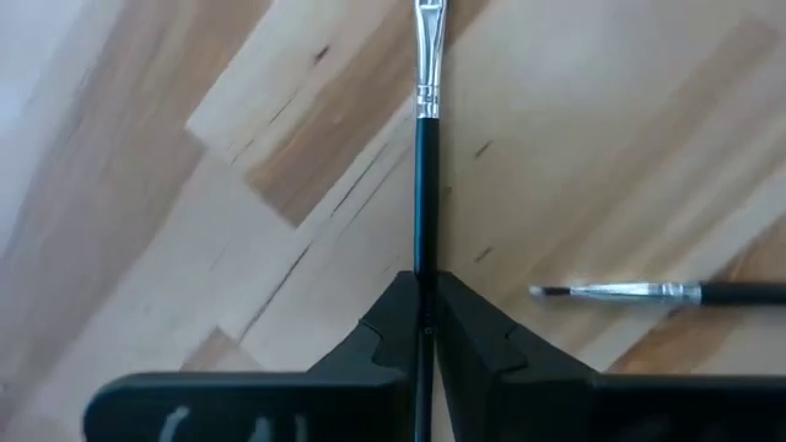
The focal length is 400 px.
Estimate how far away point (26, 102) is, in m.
0.11
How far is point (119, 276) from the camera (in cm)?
11.1
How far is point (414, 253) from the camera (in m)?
0.10
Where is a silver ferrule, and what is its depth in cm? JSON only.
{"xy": [667, 294], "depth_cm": 9.2}
